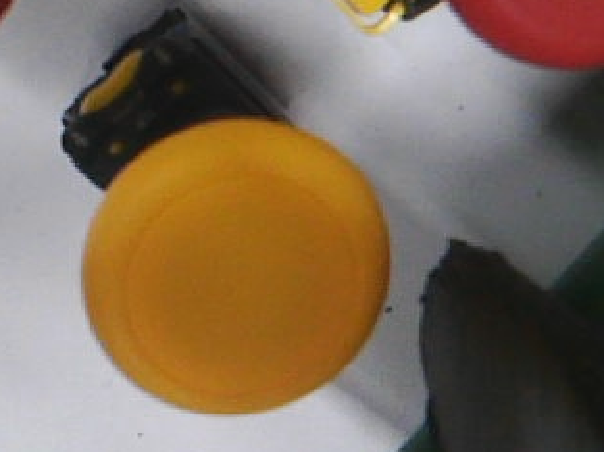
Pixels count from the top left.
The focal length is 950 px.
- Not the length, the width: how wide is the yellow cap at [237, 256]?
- 3.8 cm
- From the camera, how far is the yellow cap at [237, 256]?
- 11.5 cm
